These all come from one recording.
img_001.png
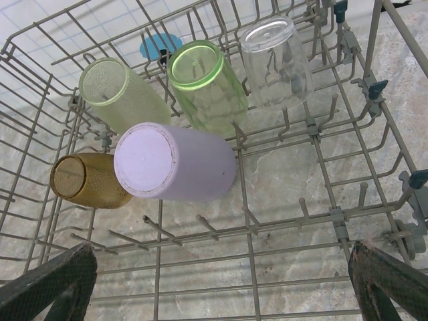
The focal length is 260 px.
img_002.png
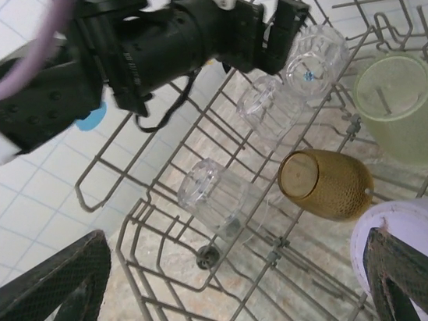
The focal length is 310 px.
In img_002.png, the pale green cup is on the right.
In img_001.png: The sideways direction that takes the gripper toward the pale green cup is left.
